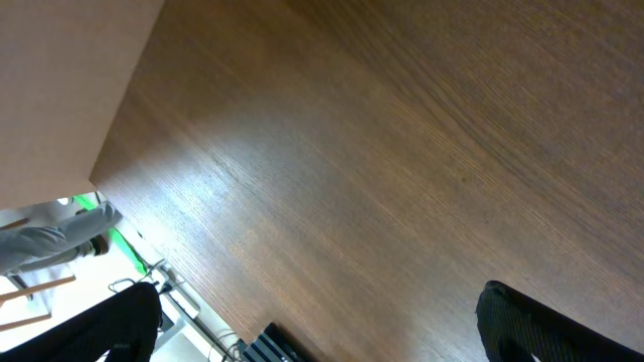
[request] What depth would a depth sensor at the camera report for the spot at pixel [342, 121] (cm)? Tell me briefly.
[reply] About 34.7 cm from the camera.
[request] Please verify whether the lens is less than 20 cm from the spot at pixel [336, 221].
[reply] no
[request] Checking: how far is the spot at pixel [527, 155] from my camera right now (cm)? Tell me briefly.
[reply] Estimated at 29.2 cm.
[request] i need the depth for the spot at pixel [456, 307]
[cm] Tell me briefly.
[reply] 34.1 cm from the camera.
